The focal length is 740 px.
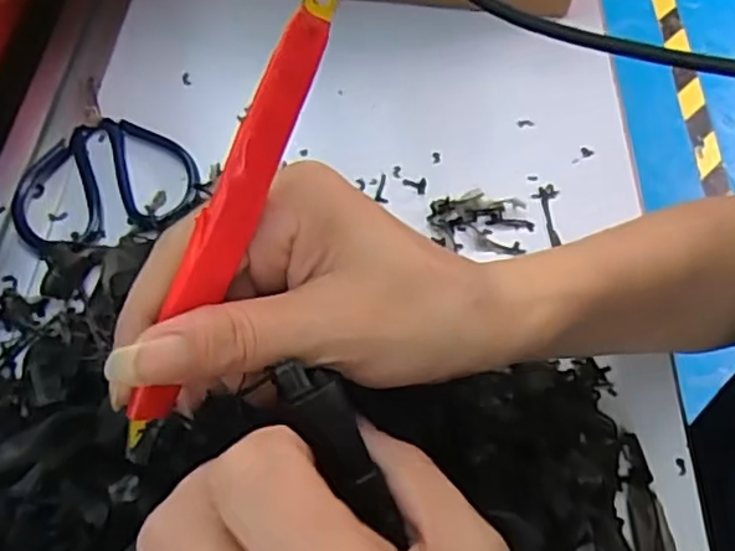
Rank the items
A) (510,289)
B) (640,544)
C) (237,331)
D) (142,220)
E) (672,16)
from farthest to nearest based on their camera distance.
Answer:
(672,16), (142,220), (640,544), (510,289), (237,331)

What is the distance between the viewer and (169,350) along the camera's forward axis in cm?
18.7

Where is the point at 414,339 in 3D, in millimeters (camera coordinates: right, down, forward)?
(13, 17, 205)

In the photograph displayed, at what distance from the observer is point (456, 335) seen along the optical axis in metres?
0.210

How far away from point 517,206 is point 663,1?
58.48 inches

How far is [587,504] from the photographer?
0.269 m

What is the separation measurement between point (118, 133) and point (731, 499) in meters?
0.341

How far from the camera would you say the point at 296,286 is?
0.674 ft

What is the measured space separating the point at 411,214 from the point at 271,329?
0.644 feet

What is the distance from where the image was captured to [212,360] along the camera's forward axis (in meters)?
0.191

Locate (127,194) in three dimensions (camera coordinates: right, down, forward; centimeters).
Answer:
(-12.3, -4.2, 38.6)

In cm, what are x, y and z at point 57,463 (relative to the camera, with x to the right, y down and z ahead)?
(-11.4, 6.9, 28.4)

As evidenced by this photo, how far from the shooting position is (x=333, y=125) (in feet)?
1.364

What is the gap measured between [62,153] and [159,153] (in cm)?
5.0

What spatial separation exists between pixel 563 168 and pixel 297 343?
251 millimetres

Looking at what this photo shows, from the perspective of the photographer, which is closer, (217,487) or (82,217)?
(217,487)

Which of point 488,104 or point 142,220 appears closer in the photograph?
point 142,220

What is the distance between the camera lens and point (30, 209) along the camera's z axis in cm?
38.1

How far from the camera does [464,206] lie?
0.378 m

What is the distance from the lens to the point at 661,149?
54.36 inches

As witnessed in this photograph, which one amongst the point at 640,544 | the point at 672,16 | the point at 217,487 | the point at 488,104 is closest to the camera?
the point at 217,487

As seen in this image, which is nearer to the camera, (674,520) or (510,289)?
(510,289)

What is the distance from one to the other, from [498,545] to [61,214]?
11.04 inches
